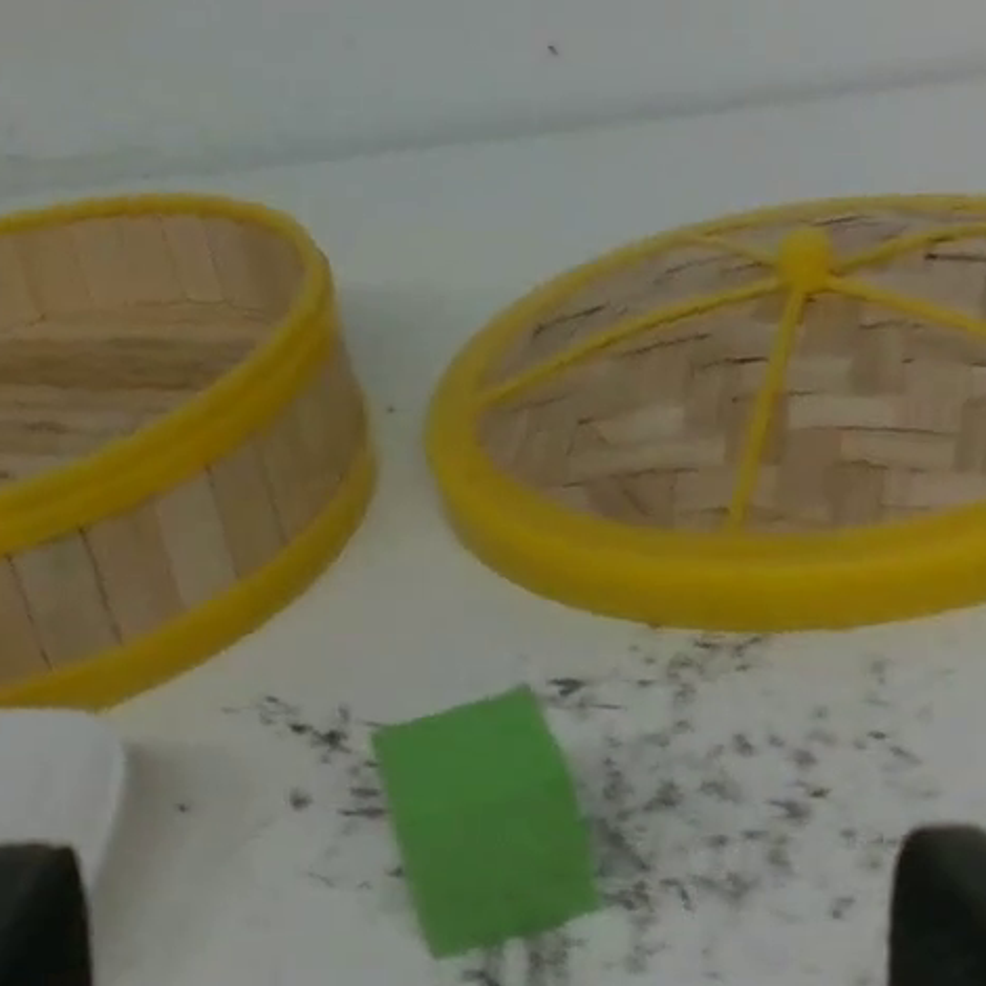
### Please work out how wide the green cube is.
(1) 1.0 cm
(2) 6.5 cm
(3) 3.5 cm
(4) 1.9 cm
3

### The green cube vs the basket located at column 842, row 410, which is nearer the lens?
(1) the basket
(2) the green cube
2

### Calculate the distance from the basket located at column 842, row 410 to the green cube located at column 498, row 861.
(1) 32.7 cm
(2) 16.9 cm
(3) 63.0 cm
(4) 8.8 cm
2

